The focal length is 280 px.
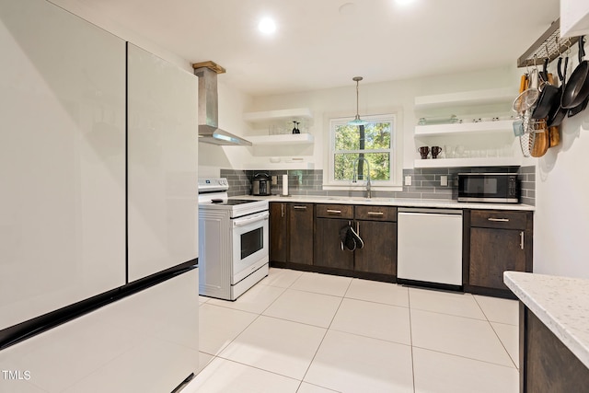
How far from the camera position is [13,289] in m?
0.85

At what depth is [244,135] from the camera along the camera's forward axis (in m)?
4.11

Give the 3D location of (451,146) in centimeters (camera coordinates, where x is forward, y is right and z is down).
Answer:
(336, 188, -60)

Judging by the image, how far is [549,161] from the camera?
7.43ft

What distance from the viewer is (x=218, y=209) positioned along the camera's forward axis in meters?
2.68

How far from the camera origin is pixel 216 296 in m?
2.69

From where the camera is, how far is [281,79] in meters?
3.57

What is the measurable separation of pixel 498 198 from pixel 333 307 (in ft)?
6.62

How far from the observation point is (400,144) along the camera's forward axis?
11.9 ft

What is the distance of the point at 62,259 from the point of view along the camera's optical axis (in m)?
0.97

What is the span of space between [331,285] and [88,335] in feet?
7.61

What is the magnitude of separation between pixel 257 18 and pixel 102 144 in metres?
1.74

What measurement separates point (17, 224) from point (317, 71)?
10.2 ft

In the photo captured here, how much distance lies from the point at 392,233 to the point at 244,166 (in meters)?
2.22

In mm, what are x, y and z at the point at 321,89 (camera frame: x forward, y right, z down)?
(3939, 383, -1505)

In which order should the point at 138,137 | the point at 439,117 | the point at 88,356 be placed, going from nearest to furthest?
the point at 88,356 < the point at 138,137 < the point at 439,117

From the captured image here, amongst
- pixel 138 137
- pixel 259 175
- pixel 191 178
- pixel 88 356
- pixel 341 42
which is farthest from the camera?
pixel 259 175

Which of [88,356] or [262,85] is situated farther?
[262,85]

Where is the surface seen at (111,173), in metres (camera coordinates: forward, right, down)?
(1.13, -0.74, -0.09)

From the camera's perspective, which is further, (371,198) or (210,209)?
(371,198)

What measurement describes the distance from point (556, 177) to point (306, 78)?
267 cm

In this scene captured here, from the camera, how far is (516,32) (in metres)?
2.42

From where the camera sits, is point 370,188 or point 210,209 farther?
point 370,188
